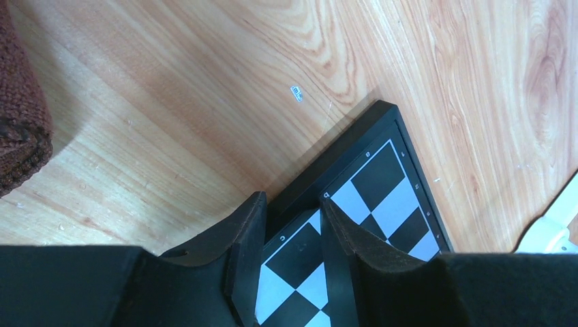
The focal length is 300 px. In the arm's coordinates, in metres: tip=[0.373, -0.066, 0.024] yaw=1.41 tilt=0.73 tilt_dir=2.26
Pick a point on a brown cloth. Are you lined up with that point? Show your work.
Brown cloth: at (24, 115)
Spot straight below the gripper: (292, 203)
Gap right in the picture ≈ -0.090 m
Gap up in the picture ≈ 0.054 m
Picture right, in the arm's axes = (cos(yaw), sin(yaw)) = (cos(1.41), sin(1.41)) = (0.160, 0.987)
Picture up, in the arm's axes = (-sin(yaw), cos(yaw)) = (-0.987, 0.160)
Move = gap right × picture right + gap up × picture up = -0.090 × (0.160, 0.987) + 0.054 × (-0.987, 0.160) = (-0.068, -0.080) m
Goal = tip + move = (0.373, -0.066) + (-0.068, -0.080) = (0.305, -0.146) m
Length of the move = √((-0.068)² + (-0.080)²) = 0.105 m
Lined up (within 0.02 m)? 0.105 ≥ 0.02, so no
